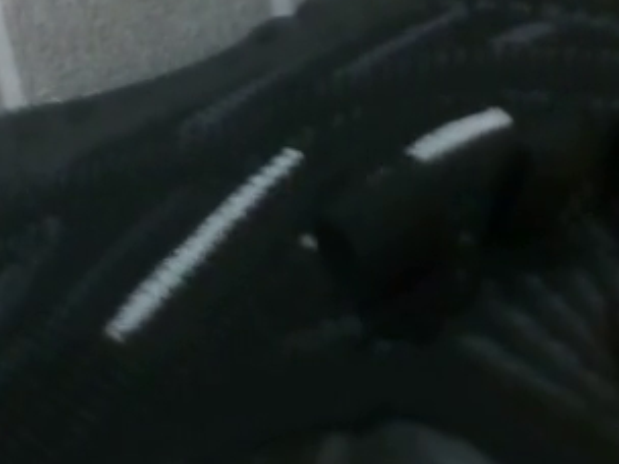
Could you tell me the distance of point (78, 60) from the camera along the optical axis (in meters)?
0.17

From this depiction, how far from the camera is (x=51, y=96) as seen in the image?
167 millimetres

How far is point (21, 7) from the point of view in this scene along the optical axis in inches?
6.45

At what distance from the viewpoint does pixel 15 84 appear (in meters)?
0.17

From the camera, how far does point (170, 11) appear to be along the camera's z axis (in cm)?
17.0

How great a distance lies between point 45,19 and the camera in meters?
0.17

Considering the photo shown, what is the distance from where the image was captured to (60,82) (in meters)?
0.17
